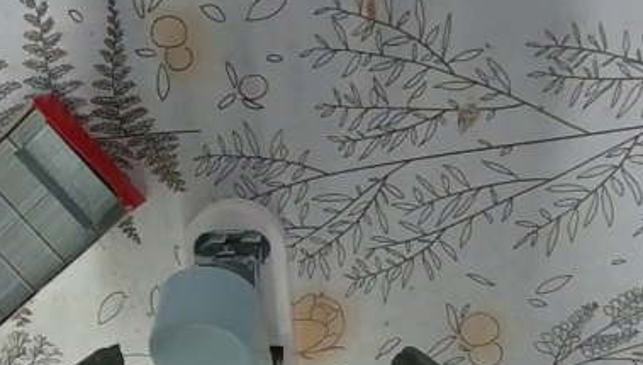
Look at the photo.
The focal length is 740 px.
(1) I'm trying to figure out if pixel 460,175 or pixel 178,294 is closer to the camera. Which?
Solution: pixel 178,294
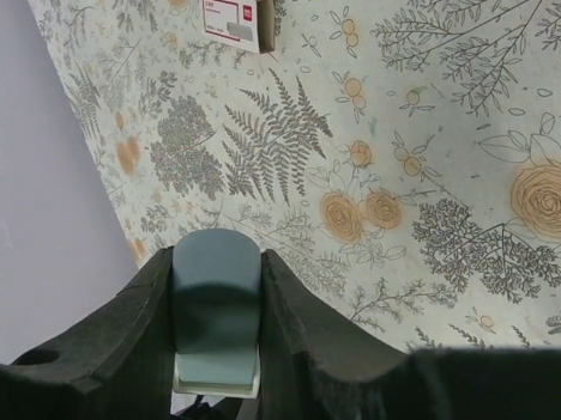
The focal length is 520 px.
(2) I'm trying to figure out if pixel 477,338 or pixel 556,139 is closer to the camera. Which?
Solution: pixel 556,139
